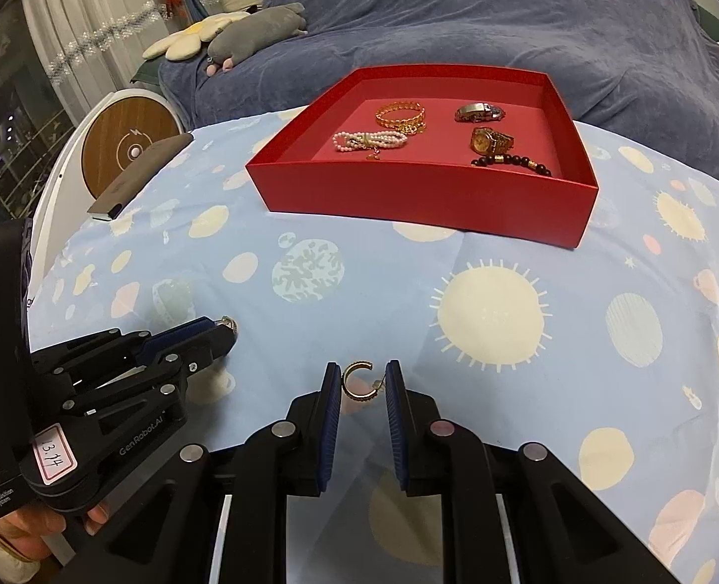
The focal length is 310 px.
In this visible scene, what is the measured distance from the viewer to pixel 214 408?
0.155 m

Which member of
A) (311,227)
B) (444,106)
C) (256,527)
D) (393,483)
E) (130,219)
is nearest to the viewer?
(256,527)

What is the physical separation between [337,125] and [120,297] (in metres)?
0.296

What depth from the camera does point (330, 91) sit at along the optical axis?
0.921 ft

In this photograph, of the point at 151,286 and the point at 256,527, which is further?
the point at 151,286

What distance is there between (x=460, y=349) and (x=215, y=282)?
175 millimetres

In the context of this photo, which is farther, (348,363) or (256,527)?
(348,363)

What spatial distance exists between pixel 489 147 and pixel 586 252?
4.79 inches

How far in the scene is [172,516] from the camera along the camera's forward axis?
0.135ft

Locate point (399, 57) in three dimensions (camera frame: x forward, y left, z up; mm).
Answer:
(598, -98, 586)

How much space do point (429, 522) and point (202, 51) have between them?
144.5 cm

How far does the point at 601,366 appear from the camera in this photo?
12.1 cm

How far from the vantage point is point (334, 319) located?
0.568 ft

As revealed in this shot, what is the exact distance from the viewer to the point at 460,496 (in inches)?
2.01

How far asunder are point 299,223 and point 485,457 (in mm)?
204

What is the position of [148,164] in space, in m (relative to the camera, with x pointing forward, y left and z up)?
(0.399, 0.361, 0.217)

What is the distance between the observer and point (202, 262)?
0.751 feet

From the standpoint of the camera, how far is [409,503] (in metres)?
0.110

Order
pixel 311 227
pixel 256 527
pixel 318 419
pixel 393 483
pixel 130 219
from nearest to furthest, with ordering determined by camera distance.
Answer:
pixel 256 527 → pixel 318 419 → pixel 393 483 → pixel 311 227 → pixel 130 219

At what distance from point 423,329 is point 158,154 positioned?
0.534 meters

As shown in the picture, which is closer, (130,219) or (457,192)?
(457,192)

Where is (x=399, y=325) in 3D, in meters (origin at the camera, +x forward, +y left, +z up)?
(0.163, -0.021, -0.018)

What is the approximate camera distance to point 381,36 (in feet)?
2.228
